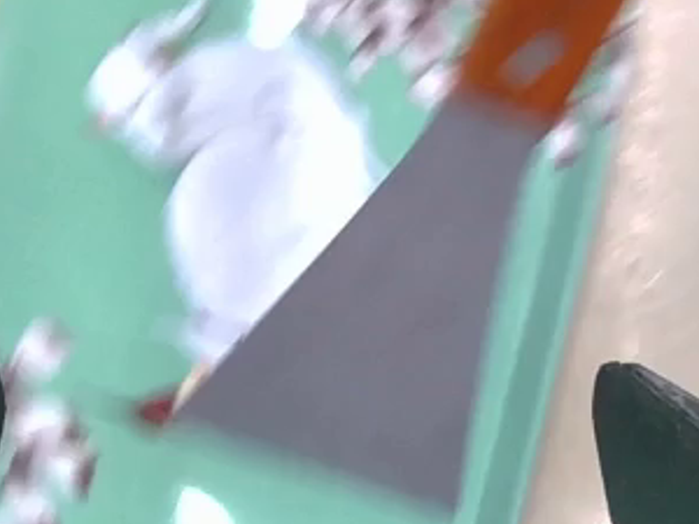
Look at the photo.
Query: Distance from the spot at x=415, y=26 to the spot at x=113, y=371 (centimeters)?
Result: 16.7 cm or so.
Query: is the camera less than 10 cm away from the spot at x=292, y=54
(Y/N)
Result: N
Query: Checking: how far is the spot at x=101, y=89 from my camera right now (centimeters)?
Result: Looks like 34.1 cm.
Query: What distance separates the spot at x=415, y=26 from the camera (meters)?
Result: It's 0.370 m away.
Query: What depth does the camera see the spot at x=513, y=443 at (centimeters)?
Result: Maybe 36.0 cm.
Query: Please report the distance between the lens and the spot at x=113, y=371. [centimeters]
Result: Somewhere near 35.5 cm.
